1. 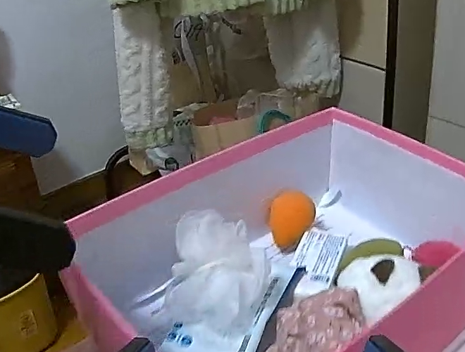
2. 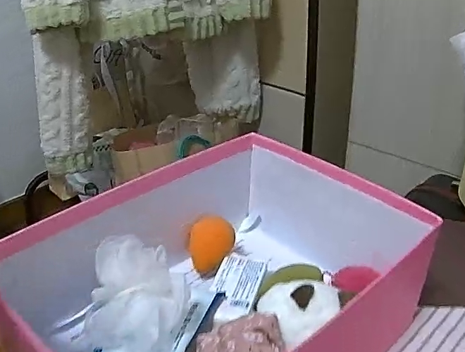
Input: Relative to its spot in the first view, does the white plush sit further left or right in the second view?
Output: Left
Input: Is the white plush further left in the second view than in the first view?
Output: Yes
